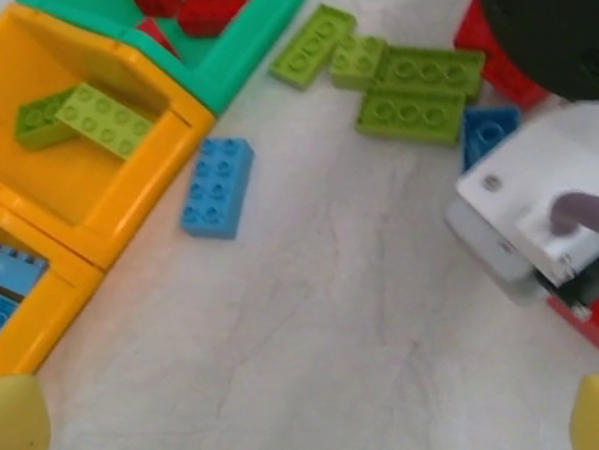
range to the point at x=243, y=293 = 0.363 meters.
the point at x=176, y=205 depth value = 0.405 meters.
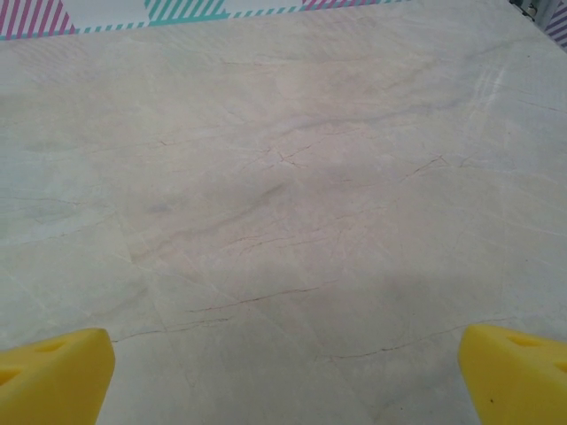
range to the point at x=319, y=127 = 0.245 meters.
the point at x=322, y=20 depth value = 0.347 meters.
